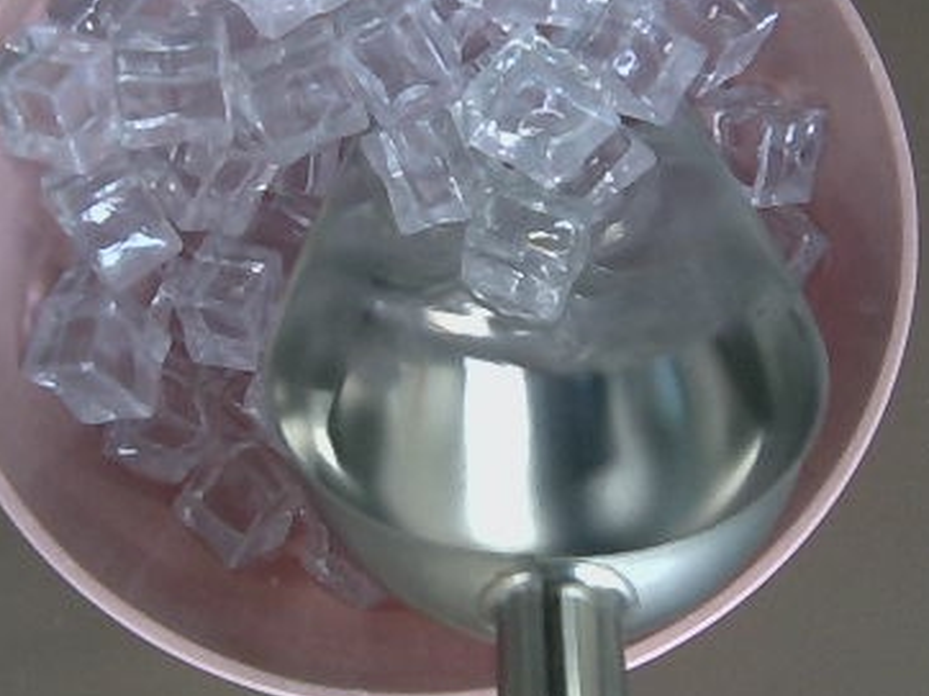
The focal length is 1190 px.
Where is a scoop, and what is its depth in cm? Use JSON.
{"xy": [558, 484], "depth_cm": 14.7}
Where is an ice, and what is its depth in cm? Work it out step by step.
Location: (96, 348)
Endpoints: (36, 309), (155, 394)
Size in pixels = √((155 − 36)² + (394 − 309)²) = 146 px
Physical size ≈ 3.1 cm
Depth = focal length × physical size / size in pixels = 1190 × 3.1 / 146 = 25.3 cm
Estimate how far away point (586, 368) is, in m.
0.153
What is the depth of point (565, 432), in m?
0.149
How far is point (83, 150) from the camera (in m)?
0.256
